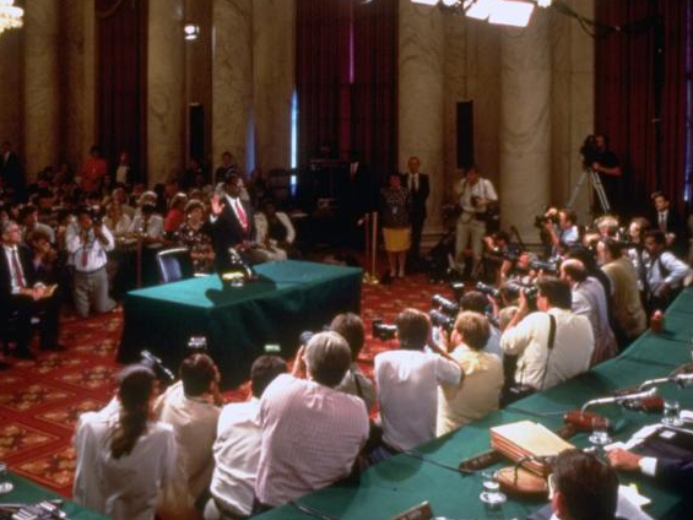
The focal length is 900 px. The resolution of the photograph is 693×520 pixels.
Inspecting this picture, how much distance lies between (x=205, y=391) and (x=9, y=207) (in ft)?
23.4

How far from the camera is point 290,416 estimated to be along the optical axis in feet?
11.2

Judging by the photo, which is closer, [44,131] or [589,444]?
[589,444]

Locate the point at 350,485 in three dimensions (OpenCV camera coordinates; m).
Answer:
(0.01, 0.83, 3.29)

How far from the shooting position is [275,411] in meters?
3.44

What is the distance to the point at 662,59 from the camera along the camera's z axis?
11.8 metres

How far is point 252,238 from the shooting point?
985cm

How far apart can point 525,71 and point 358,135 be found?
371 centimetres

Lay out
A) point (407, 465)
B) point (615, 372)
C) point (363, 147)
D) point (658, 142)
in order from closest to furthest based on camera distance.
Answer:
point (407, 465), point (615, 372), point (658, 142), point (363, 147)

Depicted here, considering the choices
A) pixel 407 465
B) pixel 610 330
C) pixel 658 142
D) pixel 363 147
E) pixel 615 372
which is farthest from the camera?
pixel 363 147

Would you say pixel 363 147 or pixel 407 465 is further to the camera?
pixel 363 147

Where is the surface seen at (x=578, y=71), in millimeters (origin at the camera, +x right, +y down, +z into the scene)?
(3170, -2573, 12259)

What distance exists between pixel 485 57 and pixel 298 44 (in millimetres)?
3423

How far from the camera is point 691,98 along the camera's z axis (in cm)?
1174

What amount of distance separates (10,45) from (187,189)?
5230 millimetres

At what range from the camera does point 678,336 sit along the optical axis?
19.1ft

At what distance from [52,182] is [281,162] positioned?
3584 mm

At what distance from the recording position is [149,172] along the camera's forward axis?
14.5 m

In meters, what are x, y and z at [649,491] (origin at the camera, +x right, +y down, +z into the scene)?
(1.08, 0.83, 3.19)

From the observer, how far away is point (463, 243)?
11.8 meters

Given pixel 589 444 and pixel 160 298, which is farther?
pixel 160 298

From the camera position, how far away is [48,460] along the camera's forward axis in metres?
5.43

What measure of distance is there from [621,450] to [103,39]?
1484 centimetres
